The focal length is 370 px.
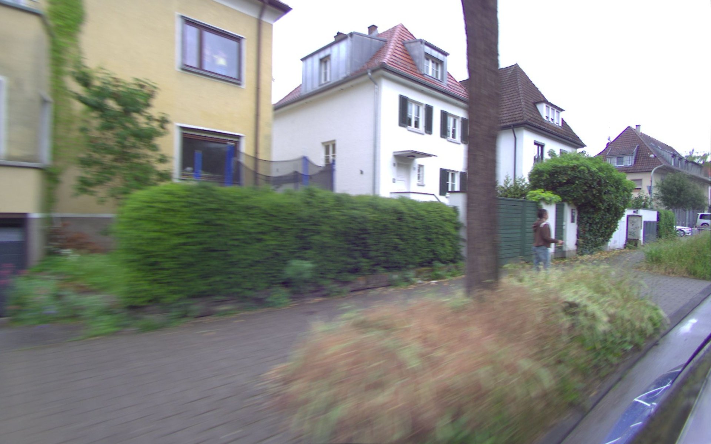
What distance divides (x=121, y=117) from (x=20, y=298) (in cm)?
384

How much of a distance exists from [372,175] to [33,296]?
12062mm

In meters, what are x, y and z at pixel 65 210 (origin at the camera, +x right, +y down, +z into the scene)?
(-6.87, -0.16, 8.85)

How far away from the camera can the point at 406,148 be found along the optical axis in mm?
16480

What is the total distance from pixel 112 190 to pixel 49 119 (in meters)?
2.61

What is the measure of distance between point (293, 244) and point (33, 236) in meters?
5.65

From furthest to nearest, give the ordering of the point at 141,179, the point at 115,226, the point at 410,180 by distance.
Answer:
the point at 410,180 → the point at 141,179 → the point at 115,226

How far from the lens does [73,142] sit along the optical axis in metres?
8.86

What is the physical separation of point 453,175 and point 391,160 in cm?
540

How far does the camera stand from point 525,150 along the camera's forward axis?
2350 cm

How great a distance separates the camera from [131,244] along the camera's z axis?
14.5 feet

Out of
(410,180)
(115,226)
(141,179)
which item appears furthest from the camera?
(410,180)

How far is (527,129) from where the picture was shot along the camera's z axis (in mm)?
23619

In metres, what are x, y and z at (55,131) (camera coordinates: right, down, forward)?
(-6.93, -1.95, 8.62)

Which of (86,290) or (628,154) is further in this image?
(628,154)

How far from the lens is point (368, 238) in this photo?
21.9 feet

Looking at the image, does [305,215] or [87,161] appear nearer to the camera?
[305,215]

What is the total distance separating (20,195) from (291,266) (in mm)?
5941

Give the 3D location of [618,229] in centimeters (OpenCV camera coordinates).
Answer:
(1175, 51, 1613)

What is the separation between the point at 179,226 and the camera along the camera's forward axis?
4614mm

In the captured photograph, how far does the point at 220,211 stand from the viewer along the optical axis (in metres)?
4.96

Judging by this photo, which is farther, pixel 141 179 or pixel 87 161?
pixel 141 179

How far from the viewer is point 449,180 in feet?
62.3
